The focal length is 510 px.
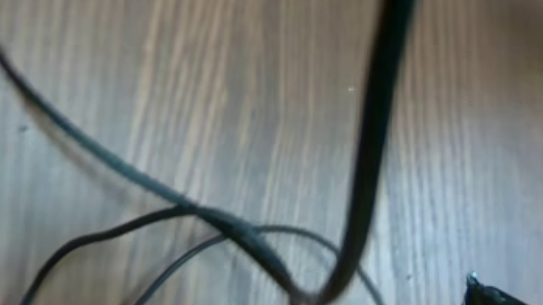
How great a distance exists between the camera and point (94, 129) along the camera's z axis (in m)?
0.292

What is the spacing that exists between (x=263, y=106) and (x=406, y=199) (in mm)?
119

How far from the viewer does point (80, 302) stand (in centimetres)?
27.7

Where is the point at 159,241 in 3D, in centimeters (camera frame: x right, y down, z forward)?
(-6.6, 5.3, 29.6)

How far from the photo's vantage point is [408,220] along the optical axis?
1.168 ft

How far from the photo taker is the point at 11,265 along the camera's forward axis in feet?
0.875

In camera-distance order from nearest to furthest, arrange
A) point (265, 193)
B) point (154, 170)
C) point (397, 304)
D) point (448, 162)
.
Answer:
point (154, 170), point (265, 193), point (397, 304), point (448, 162)

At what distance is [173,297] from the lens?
11.61 inches

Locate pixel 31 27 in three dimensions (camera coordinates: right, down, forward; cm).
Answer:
(-14.3, -7.5, 28.6)

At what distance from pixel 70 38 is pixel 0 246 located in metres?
0.127

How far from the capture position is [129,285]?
287mm

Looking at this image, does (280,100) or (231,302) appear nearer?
(231,302)

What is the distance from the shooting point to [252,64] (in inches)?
13.07

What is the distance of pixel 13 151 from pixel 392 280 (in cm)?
25.0

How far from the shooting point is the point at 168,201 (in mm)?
301

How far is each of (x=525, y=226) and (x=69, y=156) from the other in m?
0.323

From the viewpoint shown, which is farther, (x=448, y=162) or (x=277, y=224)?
(x=448, y=162)

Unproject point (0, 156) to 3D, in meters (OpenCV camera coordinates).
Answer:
(-0.152, 0.002, 0.272)

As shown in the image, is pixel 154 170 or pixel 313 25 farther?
pixel 313 25

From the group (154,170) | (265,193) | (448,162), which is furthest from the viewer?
(448,162)

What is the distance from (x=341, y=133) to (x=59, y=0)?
200 mm

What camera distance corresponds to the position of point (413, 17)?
1.253 feet

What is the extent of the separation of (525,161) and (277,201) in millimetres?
201
